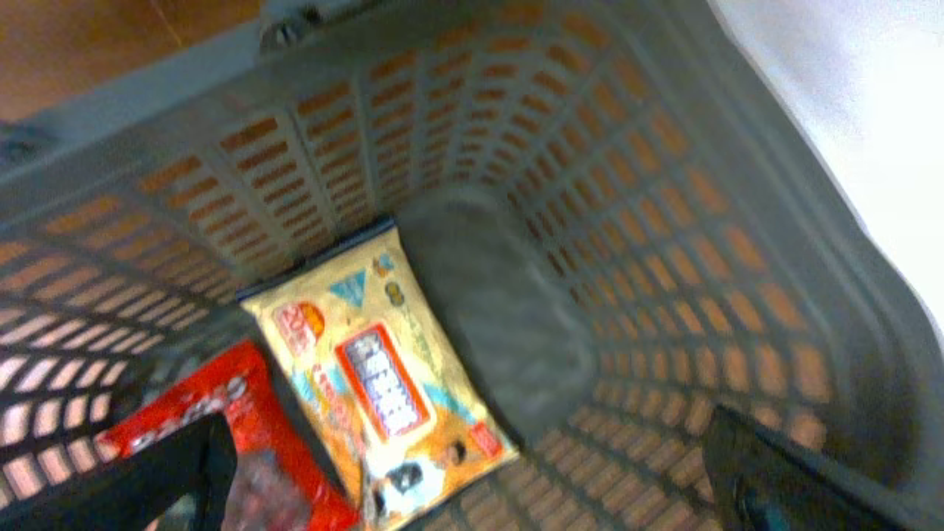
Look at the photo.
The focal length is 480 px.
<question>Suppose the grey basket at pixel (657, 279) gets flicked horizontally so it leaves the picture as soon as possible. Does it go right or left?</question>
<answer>right</answer>
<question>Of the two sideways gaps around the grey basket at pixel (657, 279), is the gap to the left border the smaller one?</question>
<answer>no</answer>
